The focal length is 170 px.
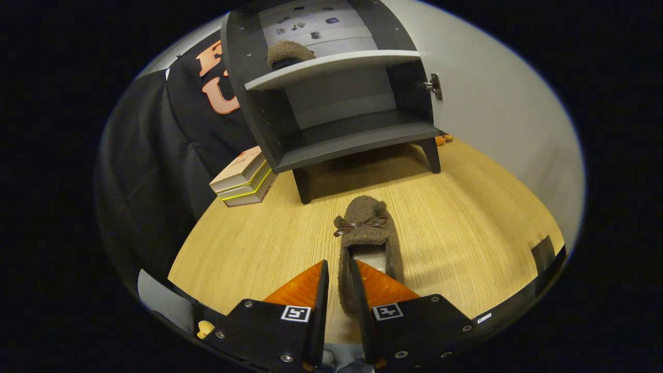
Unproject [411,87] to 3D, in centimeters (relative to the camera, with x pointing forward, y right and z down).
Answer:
(32.7, 19.6, -31.7)

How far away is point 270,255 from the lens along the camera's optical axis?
0.30 meters

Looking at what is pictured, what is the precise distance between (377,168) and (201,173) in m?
1.00

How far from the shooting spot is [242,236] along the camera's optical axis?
0.37 meters

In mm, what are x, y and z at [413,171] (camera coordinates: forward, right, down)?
(397, 194, -63)

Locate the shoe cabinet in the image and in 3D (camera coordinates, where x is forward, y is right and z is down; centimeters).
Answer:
(331,119), at (55.9, -1.7, -30.5)

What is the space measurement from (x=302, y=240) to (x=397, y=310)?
27.5 cm

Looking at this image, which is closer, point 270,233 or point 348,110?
point 270,233

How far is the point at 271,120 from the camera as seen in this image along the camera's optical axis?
32.3 cm

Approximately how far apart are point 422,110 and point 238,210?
24.82 inches

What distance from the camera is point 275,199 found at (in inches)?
18.46

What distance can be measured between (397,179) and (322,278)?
13.25 inches

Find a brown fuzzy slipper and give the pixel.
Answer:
(369, 228)

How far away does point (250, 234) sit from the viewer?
368mm

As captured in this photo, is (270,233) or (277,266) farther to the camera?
(270,233)

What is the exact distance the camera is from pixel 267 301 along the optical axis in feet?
0.25

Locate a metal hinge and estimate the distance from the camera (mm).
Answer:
(434,85), 209 mm

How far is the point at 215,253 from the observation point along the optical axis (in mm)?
336

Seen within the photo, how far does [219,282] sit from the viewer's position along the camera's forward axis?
10.19 inches

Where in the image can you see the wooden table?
(466, 233)

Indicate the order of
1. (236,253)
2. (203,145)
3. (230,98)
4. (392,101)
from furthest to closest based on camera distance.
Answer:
(203,145)
(230,98)
(392,101)
(236,253)
